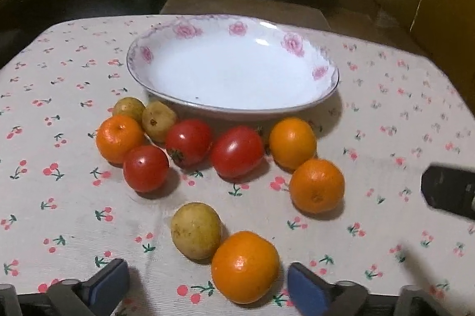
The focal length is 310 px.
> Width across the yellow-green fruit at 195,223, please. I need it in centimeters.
About 2.6 cm.
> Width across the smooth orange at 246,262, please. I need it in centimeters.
About 3.1 cm.
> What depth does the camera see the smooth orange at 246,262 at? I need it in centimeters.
About 13.9 cm.
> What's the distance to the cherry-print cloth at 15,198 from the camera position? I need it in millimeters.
About 183 mm.
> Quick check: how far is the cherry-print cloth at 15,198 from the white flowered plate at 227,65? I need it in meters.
About 0.220 m.
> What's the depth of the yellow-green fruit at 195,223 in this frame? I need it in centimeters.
About 15.6 cm.
